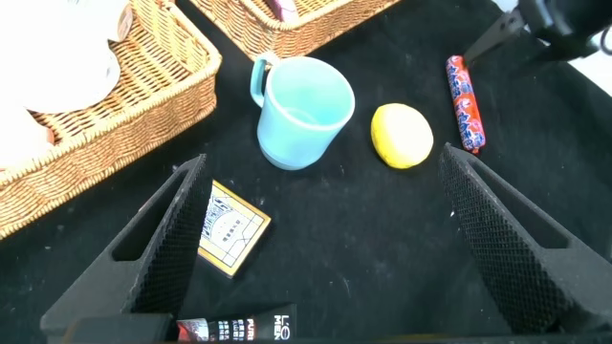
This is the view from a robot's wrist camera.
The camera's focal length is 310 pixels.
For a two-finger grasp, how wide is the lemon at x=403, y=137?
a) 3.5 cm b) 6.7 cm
b)
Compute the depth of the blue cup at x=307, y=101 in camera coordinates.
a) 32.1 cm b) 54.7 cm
a)
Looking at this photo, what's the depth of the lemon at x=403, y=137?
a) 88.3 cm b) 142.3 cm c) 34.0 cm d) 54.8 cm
c)
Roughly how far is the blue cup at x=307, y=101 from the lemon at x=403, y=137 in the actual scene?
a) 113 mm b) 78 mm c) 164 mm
a)
